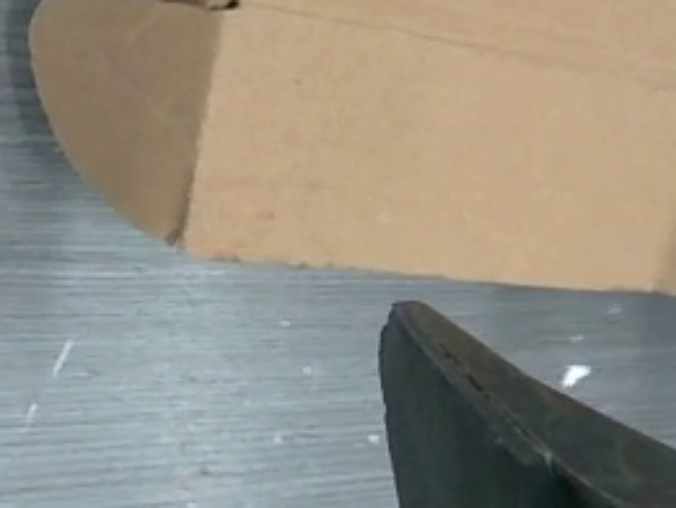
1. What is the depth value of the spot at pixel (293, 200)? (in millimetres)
244 mm
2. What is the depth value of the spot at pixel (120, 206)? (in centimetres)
23.6 cm
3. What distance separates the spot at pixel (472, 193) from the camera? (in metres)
0.270 m
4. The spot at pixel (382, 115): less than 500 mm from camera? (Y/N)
Y
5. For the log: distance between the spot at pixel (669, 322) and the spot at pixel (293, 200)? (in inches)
7.9 in
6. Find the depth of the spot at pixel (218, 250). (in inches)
9.3 in
